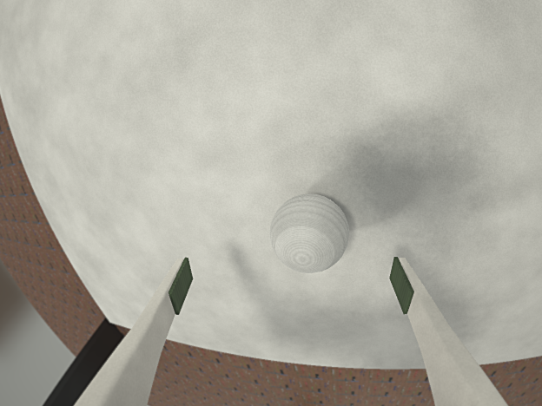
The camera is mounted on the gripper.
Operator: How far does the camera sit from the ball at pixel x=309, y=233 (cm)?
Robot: 14.0cm
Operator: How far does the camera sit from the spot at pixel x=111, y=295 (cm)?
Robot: 31.1cm
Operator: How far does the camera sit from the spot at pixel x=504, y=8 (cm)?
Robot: 9.1cm
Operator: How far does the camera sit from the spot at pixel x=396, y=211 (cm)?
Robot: 16.3cm
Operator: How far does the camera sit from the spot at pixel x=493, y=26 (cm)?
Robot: 9.8cm
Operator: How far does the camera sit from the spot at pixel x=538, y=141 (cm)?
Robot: 11.6cm
